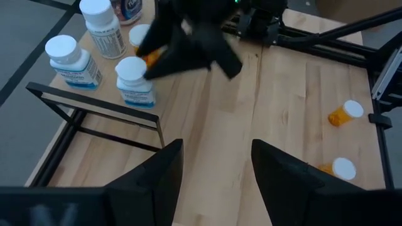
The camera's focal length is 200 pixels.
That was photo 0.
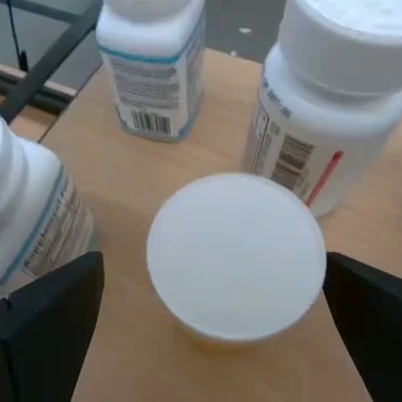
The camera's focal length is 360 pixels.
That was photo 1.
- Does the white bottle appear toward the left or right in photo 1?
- right
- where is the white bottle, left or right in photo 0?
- left
